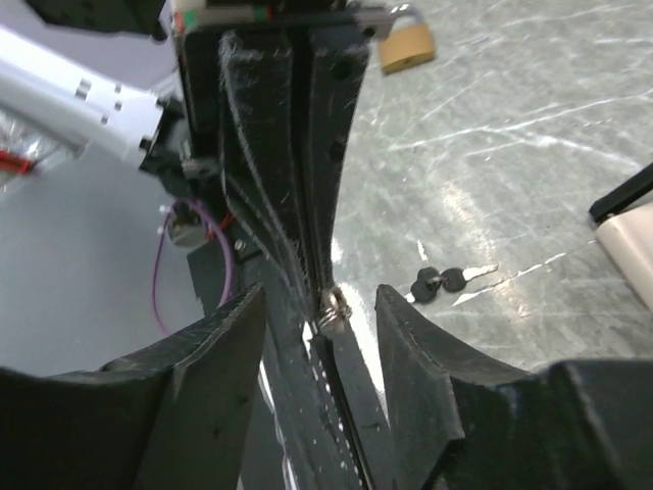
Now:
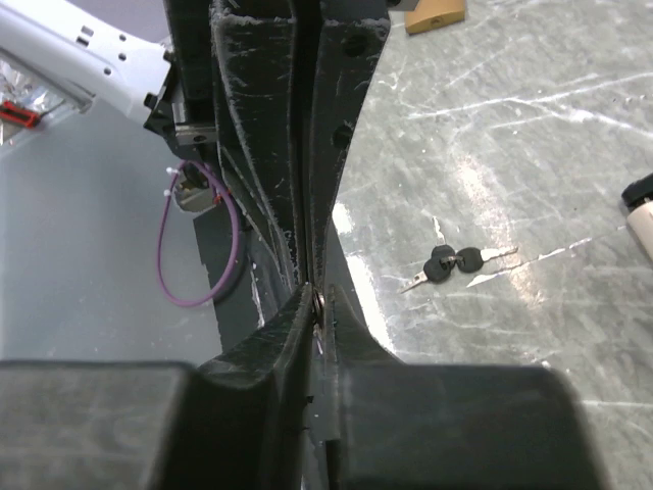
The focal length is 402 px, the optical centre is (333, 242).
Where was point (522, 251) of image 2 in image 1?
[502, 269]
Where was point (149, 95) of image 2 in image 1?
[143, 139]
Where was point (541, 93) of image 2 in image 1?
[508, 122]
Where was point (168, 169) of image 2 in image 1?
[161, 209]
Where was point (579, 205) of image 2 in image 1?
[551, 223]
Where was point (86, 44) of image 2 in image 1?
[84, 96]
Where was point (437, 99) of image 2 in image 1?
[413, 131]
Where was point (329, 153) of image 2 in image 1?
moved
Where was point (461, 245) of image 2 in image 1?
[445, 266]
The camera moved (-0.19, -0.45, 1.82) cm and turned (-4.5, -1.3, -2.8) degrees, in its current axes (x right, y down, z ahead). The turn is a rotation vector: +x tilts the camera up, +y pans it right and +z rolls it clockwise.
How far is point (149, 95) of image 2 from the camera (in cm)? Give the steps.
In image 1: (143, 139)
Lens distortion: small
With the camera's turn undone = (143, 139) rotated by (4.5, 1.3, 2.8) degrees = (156, 97)
Parallax in x = 156 - 149 = 7 px, too small to triangulate
Estimated depth ~ 35.8 cm
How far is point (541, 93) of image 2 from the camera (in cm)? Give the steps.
In image 1: (508, 122)
Lens distortion: small
With the camera's turn undone = (508, 122) rotated by (4.5, 1.3, 2.8) degrees = (530, 95)
Parallax in x = 530 - 541 = -11 px
Pixels from centre = 530 - 333 = 197 px
Depth = (focal length * move right - pixels from centre * move ahead) / parallax = (402 * (-0.19) - 197 * 1.82) / (-11) = (-76.38 - 358.54) / (-11) = -434.92 / (-11) = 39.5 cm
